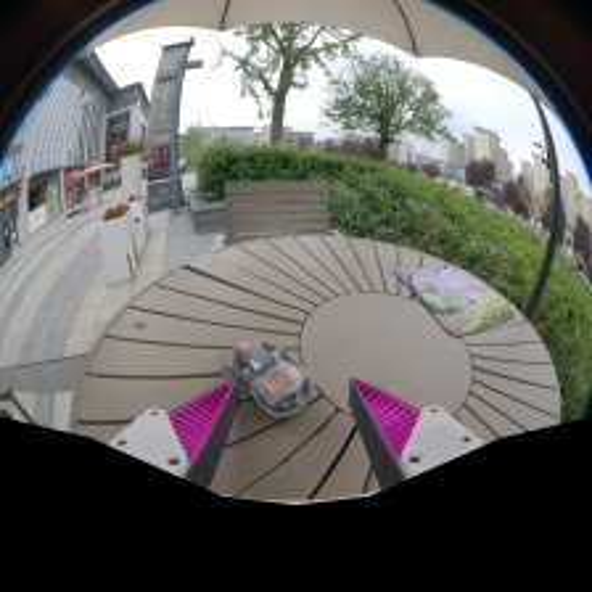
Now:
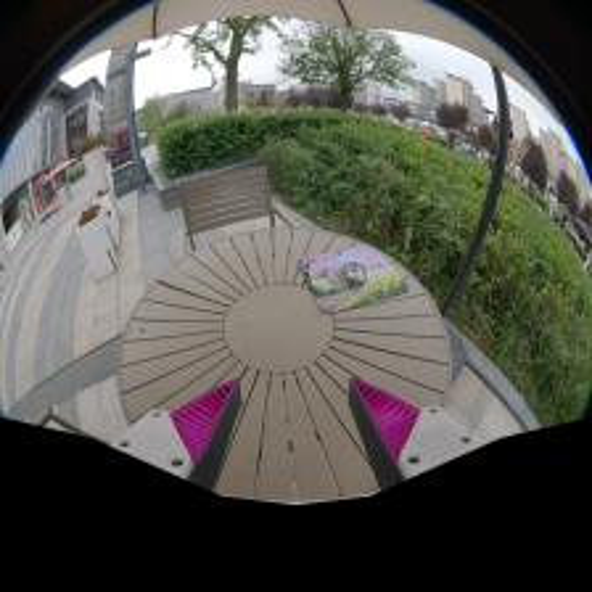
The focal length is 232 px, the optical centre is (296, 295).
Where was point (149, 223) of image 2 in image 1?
[177, 242]
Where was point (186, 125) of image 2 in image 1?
[231, 148]
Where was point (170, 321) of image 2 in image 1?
[197, 319]
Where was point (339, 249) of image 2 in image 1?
[435, 267]
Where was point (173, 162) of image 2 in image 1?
[211, 185]
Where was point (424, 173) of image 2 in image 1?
[468, 222]
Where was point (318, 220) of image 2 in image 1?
hidden
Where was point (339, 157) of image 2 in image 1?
[384, 202]
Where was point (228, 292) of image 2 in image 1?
[304, 294]
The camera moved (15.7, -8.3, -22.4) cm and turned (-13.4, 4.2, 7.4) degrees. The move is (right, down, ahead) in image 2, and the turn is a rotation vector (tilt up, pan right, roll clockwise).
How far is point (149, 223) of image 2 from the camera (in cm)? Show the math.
Same point in image 1: (177, 242)
Lens distortion: too large to triangulate
Depth ≈ 257.6 cm
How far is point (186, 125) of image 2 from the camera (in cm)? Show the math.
Same point in image 1: (231, 148)
Lens distortion: too large to triangulate
Depth ≈ 234.2 cm
